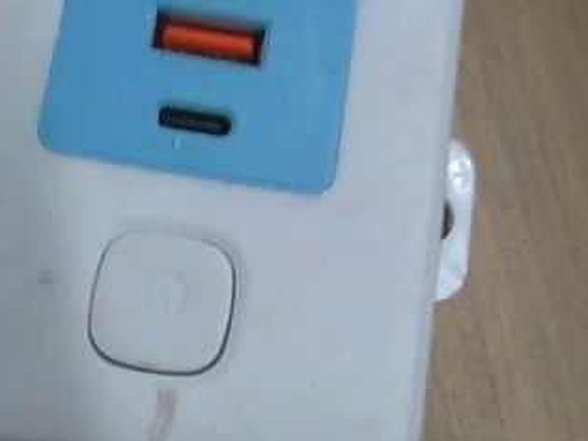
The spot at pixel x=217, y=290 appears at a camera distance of 79 millimeters.
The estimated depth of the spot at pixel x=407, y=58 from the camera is 90 millimeters.
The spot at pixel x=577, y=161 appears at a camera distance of 123 millimeters.
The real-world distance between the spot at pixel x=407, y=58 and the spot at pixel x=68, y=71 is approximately 40 millimeters.
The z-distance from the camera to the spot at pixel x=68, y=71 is 83 millimeters.
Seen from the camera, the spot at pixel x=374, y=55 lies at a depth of 89 millimeters.
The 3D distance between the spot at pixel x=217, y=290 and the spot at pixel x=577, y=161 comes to 73 millimeters.
